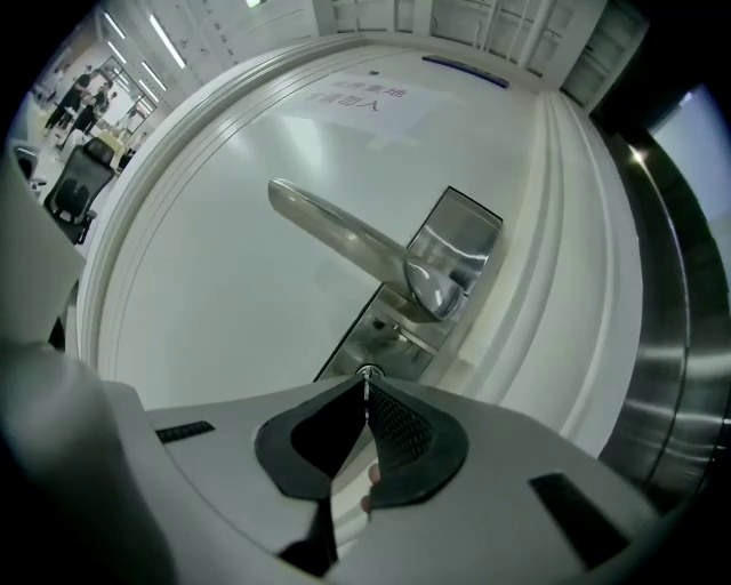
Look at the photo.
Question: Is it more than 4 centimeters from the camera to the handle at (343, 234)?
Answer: yes

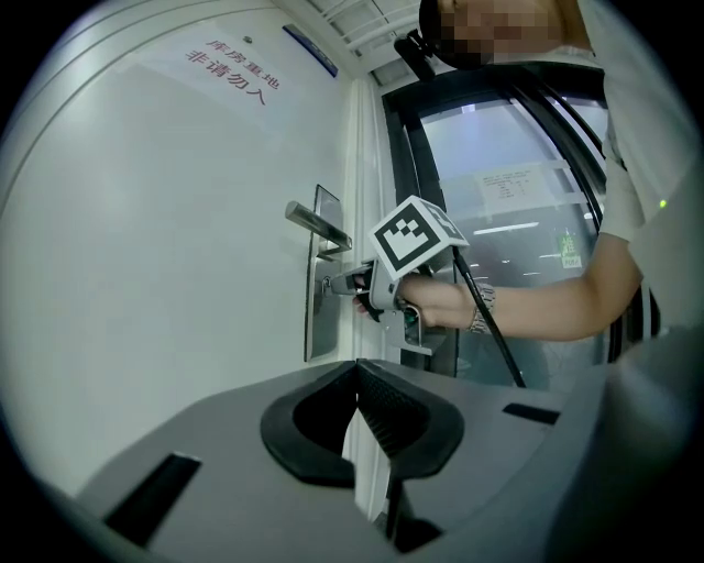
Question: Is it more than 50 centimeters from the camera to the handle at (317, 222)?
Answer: no

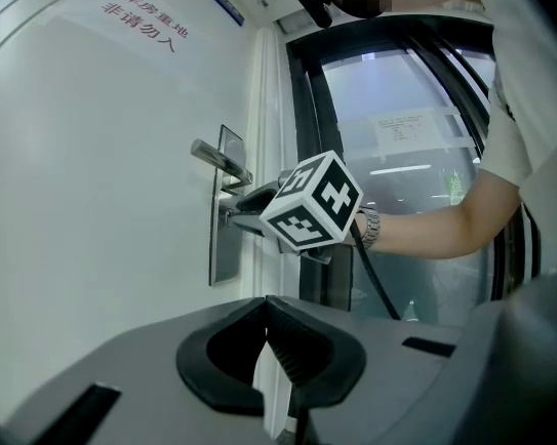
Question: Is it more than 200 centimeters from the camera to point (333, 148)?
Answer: no

